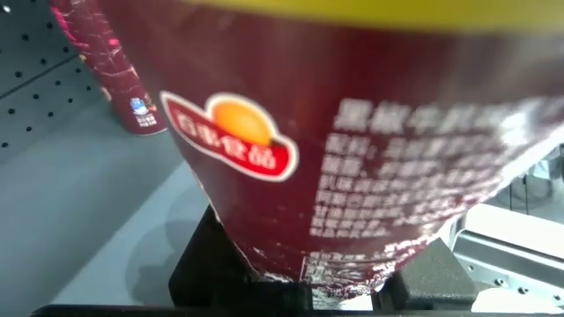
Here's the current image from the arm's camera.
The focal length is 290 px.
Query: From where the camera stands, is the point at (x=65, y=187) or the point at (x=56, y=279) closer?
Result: the point at (x=56, y=279)
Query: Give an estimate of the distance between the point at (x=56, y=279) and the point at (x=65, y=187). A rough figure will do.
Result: approximately 9 cm
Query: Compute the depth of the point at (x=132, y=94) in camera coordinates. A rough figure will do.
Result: approximately 27 cm
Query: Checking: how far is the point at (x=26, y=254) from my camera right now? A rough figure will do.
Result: approximately 22 cm
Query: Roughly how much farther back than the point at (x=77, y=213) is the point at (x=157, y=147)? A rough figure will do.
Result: approximately 6 cm
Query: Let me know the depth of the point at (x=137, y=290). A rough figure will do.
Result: approximately 21 cm
